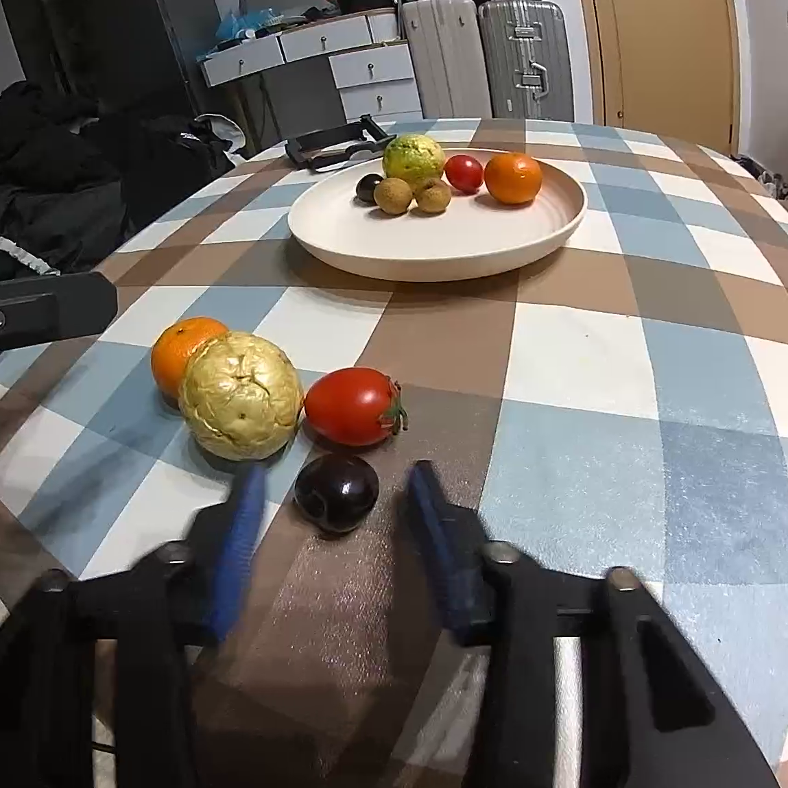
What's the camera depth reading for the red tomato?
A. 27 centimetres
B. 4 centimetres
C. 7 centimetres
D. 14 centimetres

D

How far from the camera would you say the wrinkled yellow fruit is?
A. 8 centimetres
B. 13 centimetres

B

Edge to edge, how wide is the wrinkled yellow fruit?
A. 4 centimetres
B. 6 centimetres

A

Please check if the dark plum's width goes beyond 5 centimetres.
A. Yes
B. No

B

